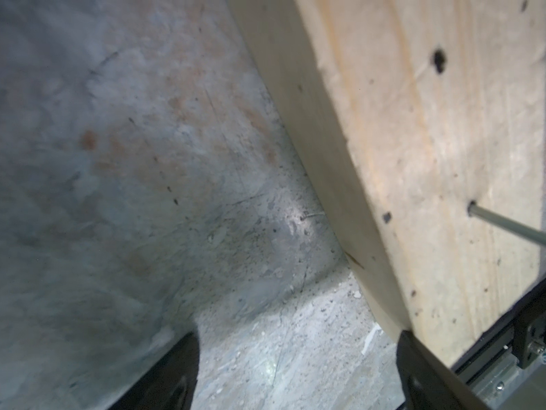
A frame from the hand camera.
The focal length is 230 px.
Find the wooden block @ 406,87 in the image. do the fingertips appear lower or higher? lower
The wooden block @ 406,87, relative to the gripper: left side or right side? right
